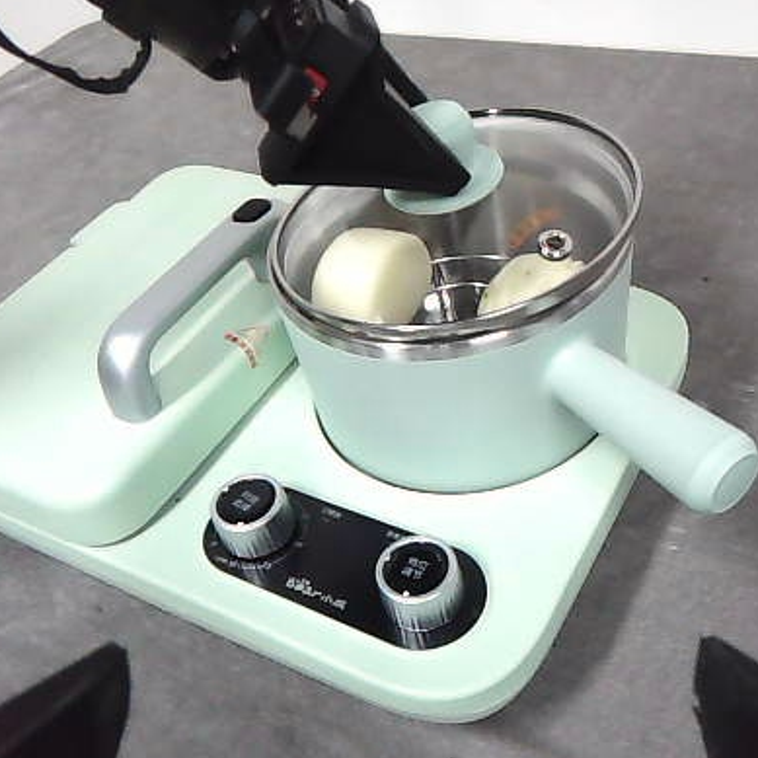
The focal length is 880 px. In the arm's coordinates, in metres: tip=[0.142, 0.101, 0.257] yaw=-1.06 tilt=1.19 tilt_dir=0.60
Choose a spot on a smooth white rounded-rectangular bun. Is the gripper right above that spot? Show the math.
Smooth white rounded-rectangular bun: pixel (371, 277)
Where the gripper would land: below the picture
Error right in the picture: about -0.041 m
Error up in the picture: about 0.268 m
Picture right, in the arm's axes = (cos(yaw), sin(yaw)) = (cos(-1.06), sin(-1.06)) = (0.489, -0.872)
Picture up, in the arm's axes = (-sin(yaw), cos(yaw)) = (0.872, 0.489)
Move = error right * picture right + error up * picture up = -0.041 * (0.489, -0.872) + 0.268 * (0.872, 0.489) = (0.214, 0.167) m
Target = tip + move = (0.142, 0.101) + (0.214, 0.167) = (0.356, 0.268) m
Distance to move = sqrt(0.214^2 + 0.167^2) = 0.271 m
Lined up (within 0.02 m)? 0.271 >= 0.02, so no
